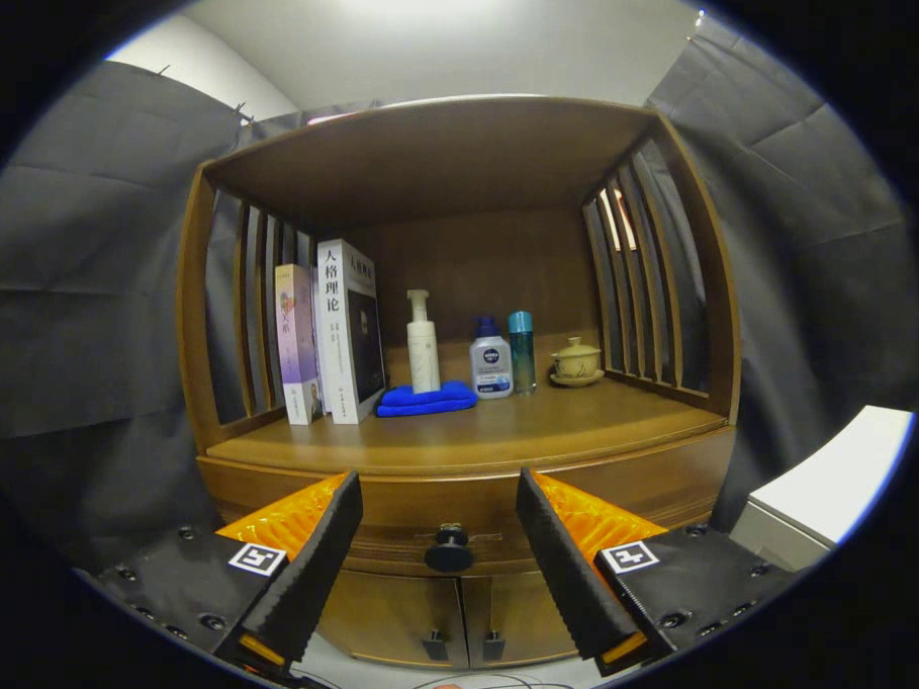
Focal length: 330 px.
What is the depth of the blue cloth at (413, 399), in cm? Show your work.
Physical size ≈ 12.6 cm
Opposite edges: (379, 403), (475, 393)
Apparent size = √((475 − 379)² + (403 − 393)²) = 97 px
Depth = focal length × physical size ÷ apparent size = 330 × 12.6 ÷ 97 = 42.9 cm
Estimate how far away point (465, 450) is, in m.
0.28
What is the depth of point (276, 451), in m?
0.29
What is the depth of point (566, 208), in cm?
54.7
